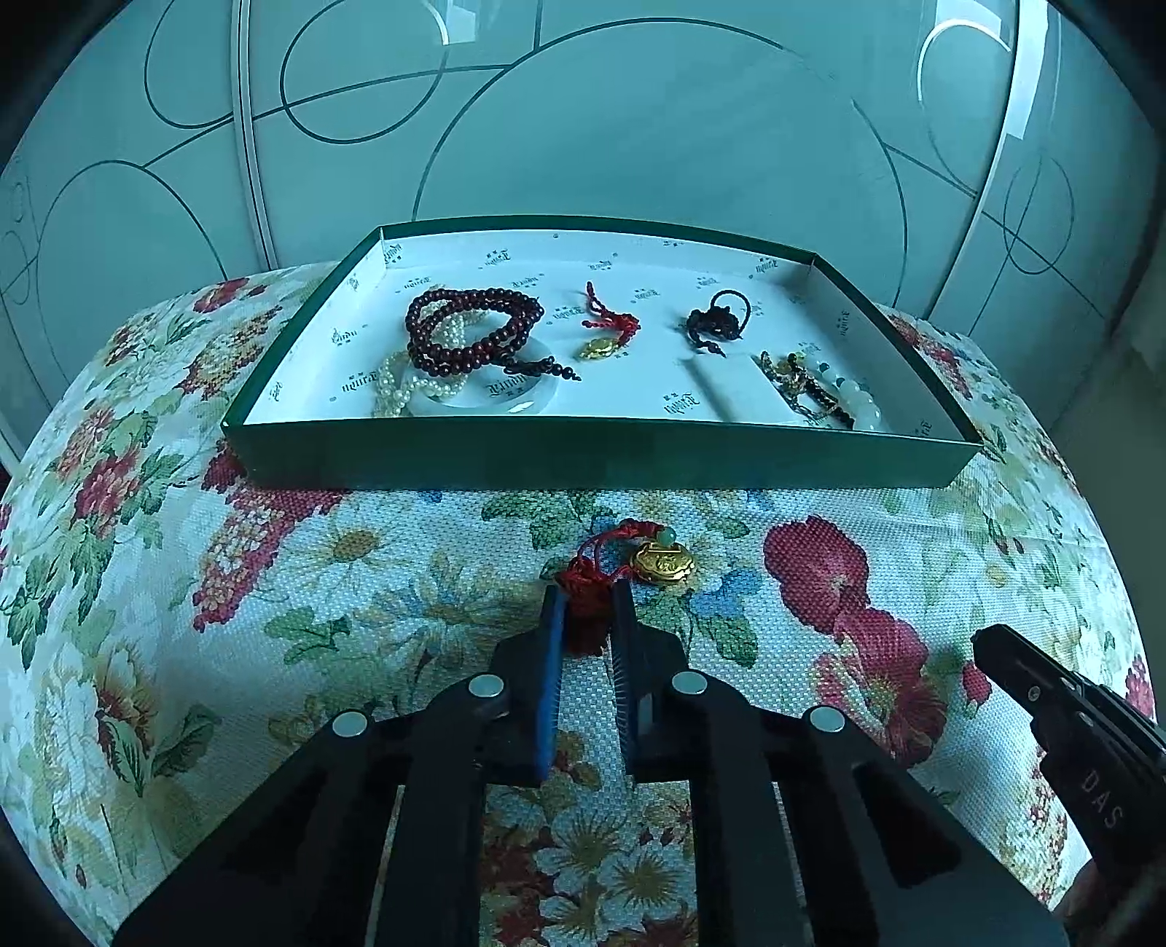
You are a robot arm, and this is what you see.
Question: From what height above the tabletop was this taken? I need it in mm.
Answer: 125

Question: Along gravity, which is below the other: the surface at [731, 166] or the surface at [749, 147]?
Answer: surface at [731, 166]

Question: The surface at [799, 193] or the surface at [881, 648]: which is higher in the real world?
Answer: surface at [799, 193]

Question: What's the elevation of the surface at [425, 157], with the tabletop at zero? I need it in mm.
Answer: 73

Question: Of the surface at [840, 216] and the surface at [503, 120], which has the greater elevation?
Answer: surface at [503, 120]

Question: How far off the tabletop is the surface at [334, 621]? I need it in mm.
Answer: 0

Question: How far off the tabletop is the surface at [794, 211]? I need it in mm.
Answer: 55

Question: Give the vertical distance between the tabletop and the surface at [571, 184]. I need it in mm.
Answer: 46

